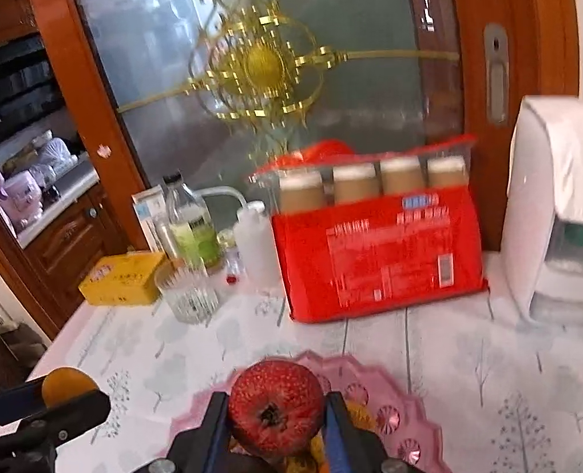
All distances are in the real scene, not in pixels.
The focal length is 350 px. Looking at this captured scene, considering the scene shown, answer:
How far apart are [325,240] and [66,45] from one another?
0.630 m

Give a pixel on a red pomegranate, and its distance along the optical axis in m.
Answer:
[277,408], 0.095 m

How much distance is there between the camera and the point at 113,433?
0.374 meters

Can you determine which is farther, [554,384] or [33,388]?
[554,384]

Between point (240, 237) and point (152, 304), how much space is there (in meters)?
0.214

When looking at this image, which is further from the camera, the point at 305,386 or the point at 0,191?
the point at 0,191

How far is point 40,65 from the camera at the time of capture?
1.569 m

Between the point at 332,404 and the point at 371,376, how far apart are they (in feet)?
0.820

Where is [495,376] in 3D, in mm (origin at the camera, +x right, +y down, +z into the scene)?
(257, 158, 354)

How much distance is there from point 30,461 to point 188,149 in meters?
0.622

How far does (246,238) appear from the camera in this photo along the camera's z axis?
540mm

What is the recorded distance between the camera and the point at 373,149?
56.7cm

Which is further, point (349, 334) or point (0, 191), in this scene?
point (0, 191)

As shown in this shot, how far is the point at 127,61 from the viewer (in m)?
0.545

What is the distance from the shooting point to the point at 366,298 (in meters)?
0.449

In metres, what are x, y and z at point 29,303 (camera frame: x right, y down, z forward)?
(-1.044, 0.209, 1.093)

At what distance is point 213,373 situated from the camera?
441mm

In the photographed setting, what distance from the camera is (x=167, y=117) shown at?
60.6cm
